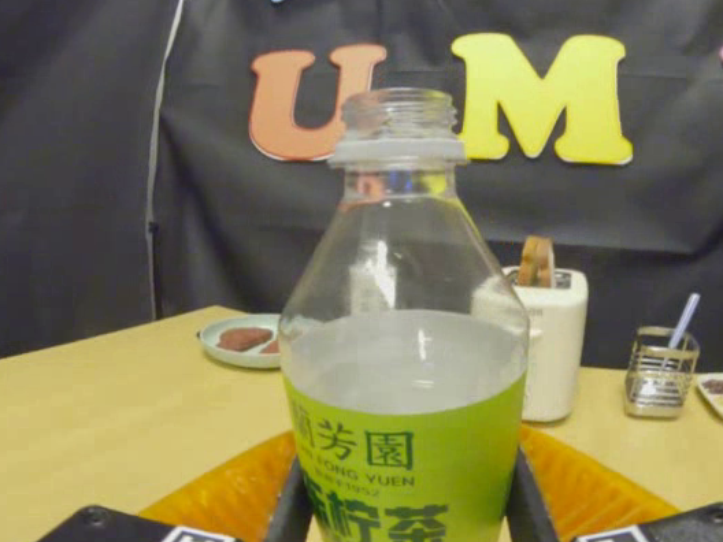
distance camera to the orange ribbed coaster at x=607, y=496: 8 centimeters
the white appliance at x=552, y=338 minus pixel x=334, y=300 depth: 32 centimeters
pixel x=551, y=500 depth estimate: 9 centimeters
